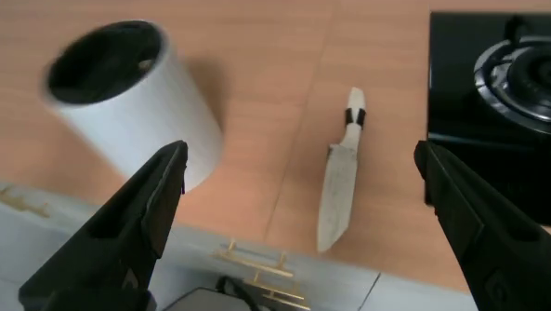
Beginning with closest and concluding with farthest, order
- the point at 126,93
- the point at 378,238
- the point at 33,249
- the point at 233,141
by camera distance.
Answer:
the point at 126,93 → the point at 378,238 → the point at 233,141 → the point at 33,249

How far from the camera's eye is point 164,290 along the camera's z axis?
3.901ft

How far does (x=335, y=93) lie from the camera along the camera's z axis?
49.9cm

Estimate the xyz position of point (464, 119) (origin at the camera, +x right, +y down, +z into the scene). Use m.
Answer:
(0.273, -0.052, 0.432)

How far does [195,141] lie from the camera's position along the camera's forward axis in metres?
0.40

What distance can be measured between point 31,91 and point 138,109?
0.53 metres

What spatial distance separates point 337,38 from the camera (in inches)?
22.29

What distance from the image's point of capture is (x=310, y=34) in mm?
585

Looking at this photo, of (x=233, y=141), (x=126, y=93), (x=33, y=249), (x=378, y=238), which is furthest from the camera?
(x=33, y=249)

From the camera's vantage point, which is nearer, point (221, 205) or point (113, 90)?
point (113, 90)

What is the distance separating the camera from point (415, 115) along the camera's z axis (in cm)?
45.0

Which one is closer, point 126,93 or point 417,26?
point 126,93

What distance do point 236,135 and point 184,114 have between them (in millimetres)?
136

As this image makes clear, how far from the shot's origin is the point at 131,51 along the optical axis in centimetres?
33.0

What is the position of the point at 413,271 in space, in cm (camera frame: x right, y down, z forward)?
(16.0, 13.4, 34.7)

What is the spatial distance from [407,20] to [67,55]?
21.54 inches

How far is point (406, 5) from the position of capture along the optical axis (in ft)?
1.91

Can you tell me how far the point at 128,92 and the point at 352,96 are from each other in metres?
0.32

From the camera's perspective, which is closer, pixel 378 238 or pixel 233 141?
pixel 378 238

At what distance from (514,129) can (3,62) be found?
1.05 metres

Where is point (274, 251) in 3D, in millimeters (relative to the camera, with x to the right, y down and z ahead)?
(-1, 125, 395)

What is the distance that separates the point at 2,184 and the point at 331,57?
0.63 metres

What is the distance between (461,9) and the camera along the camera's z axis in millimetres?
550
